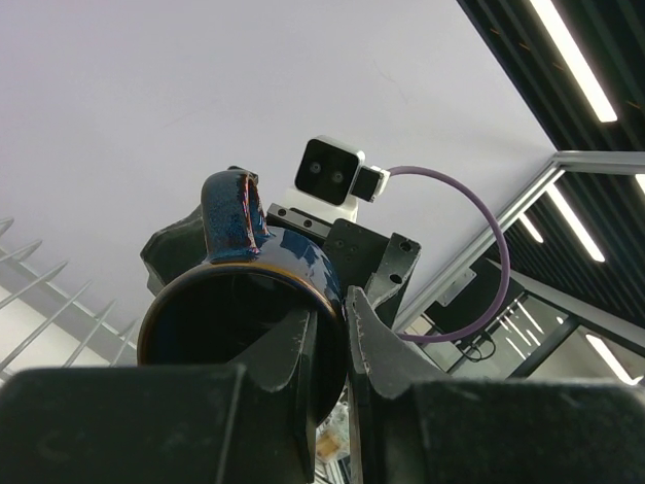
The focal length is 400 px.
Prompt: distance camera the surface at (583, 278)
(in mm)
Response: 4153

Prompt: I need to know: is the surface at (441, 162) over 1600 millimetres from the camera?
Response: no

Prompt: From the camera, how far is the surface at (143, 427)? (in mm)
Response: 31

Prompt: How much farther away does the surface at (571, 282) sit than the surface at (279, 189)? (in mm)
Response: 3600

Prompt: Calculate the distance from the surface at (526, 147) to the surface at (441, 162). (in mm)
Response: 201

